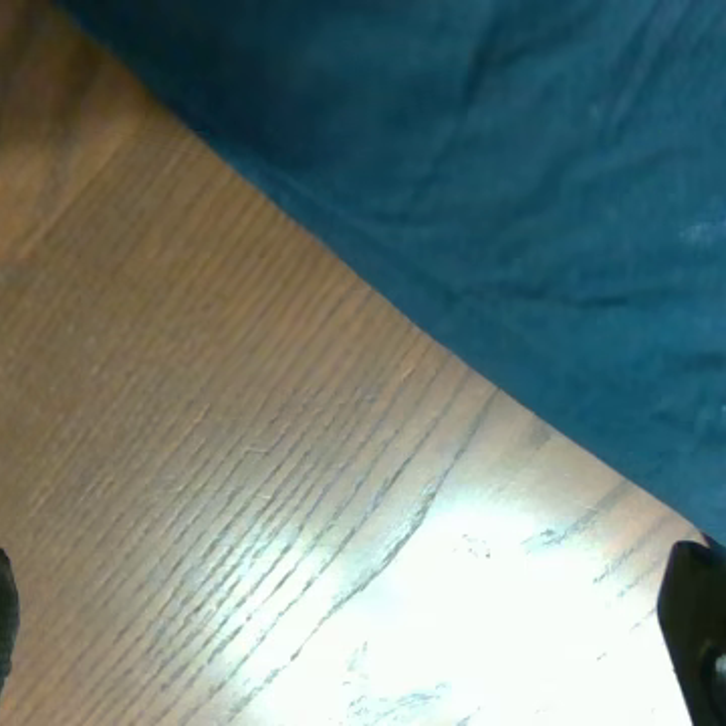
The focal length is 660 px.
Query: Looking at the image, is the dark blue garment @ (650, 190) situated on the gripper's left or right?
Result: right
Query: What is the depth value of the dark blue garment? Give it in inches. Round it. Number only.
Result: 8
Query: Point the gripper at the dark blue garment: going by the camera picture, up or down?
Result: up
